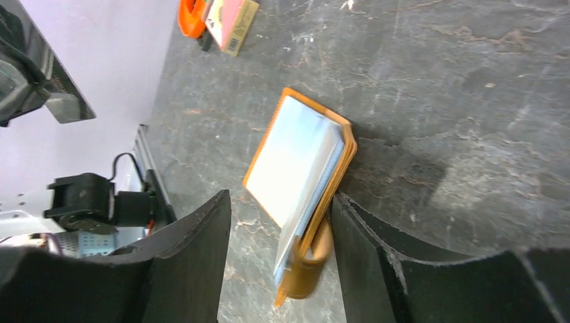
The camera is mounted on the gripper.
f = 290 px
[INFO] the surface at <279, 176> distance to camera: 24.7 centimeters
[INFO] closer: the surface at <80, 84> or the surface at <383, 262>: The surface at <383, 262>
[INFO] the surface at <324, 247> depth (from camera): 15.6 centimeters
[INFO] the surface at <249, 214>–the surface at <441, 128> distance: 19.3 centimeters
